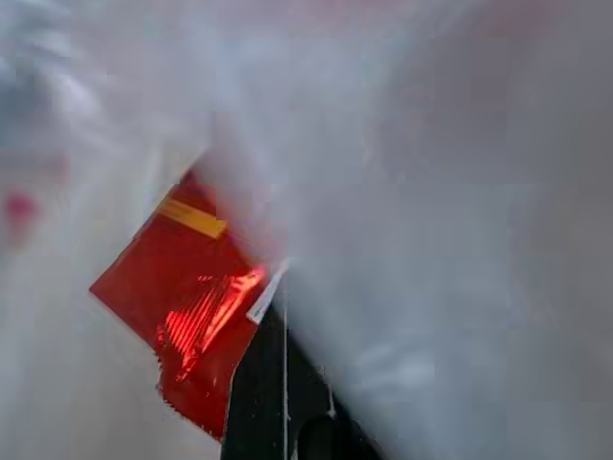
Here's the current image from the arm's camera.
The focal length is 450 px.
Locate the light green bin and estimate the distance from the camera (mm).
not in frame
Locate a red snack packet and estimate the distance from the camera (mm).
(189, 308), 100 mm
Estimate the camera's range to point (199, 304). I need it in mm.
about 99 mm
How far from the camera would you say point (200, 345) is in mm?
about 94 mm
